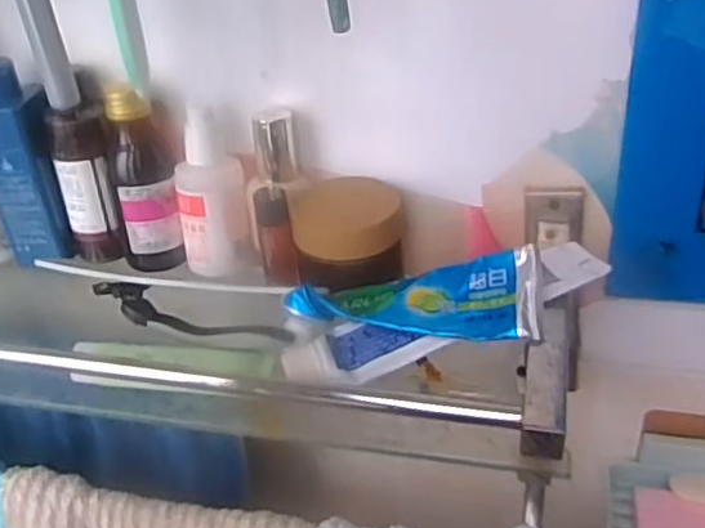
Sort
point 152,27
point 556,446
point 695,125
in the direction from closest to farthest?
point 556,446 < point 695,125 < point 152,27

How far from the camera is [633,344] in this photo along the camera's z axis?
20.52 inches

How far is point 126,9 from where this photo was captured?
15.42 inches

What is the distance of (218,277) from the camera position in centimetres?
51.7

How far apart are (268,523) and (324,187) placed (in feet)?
0.717

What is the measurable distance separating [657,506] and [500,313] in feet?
0.738

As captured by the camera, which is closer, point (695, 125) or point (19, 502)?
point (695, 125)

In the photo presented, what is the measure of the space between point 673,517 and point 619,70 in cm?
29.8

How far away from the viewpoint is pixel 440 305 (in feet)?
1.372

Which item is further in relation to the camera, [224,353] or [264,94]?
[264,94]

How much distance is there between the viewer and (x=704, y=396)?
532mm

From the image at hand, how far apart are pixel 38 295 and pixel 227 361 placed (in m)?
0.216

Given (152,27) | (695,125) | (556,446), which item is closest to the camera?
(556,446)

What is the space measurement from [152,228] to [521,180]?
245 millimetres

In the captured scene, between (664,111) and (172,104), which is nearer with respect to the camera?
(664,111)

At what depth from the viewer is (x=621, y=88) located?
17.28 inches

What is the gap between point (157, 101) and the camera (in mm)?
510

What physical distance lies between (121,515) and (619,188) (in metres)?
0.385

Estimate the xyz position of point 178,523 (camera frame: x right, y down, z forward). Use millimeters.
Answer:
(-114, 170, 501)

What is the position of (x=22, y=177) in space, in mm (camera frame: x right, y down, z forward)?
(-219, -58, 511)

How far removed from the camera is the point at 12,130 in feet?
1.612

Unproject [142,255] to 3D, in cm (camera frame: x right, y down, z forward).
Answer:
(-14.6, -0.6, 53.2)

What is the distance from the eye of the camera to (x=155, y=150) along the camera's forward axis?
51.1 cm
